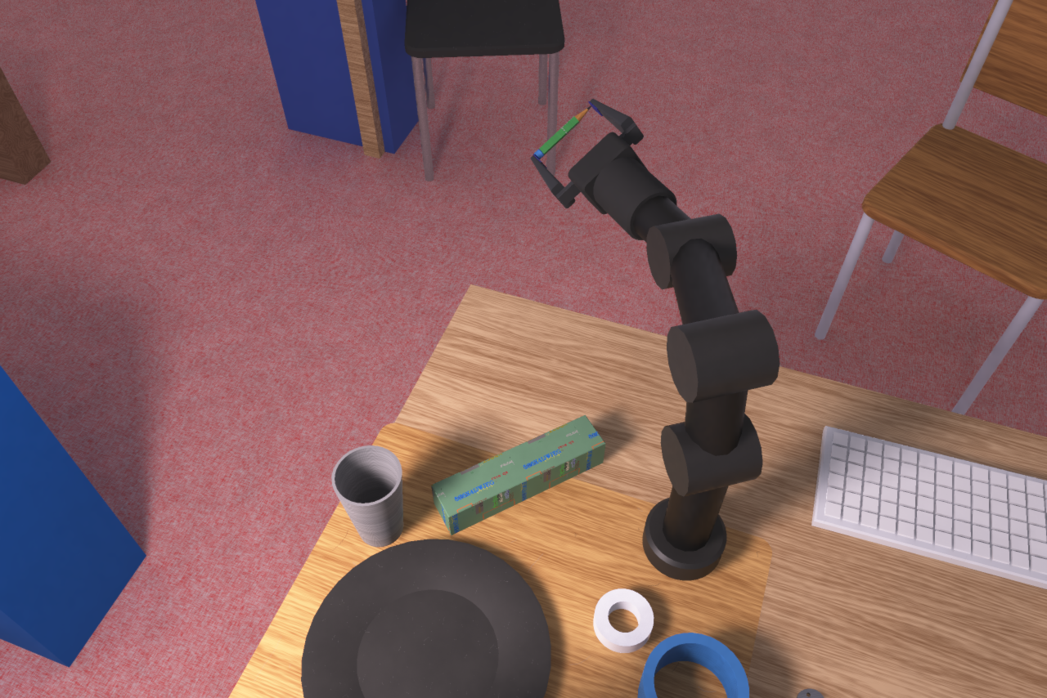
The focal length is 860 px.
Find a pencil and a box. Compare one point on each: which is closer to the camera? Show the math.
Pencil: pixel (560, 134), depth ≈ 104.0 cm
Box: pixel (518, 474), depth ≈ 92.5 cm
Compare the depths: 92.5 < 104.0
Closer to the camera: box
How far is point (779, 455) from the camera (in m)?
0.989
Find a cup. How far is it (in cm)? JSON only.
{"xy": [370, 485], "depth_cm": 91.1}
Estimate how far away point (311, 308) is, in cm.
234.1
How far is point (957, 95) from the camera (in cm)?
202.8
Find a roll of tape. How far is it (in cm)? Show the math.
Location: (631, 605)
Opposite edges: (615, 651), (630, 590)
Apparent size = √((630 - 615)² + (651 - 590)²) = 63 px
True size ≈ 6.1 cm
Depth = focal length · true size / apparent size = 860 · 6.1 / 63 = 83.3 cm
